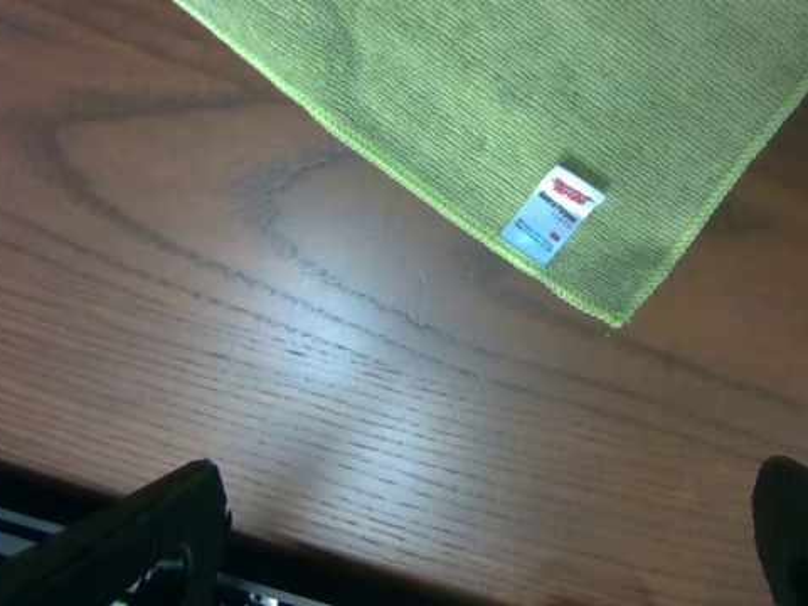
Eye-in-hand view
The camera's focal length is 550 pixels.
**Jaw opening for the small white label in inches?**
Close to 0.8 in.

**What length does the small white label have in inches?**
Estimated 1.4 in.

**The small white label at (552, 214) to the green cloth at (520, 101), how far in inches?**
Just about 1.7 in.

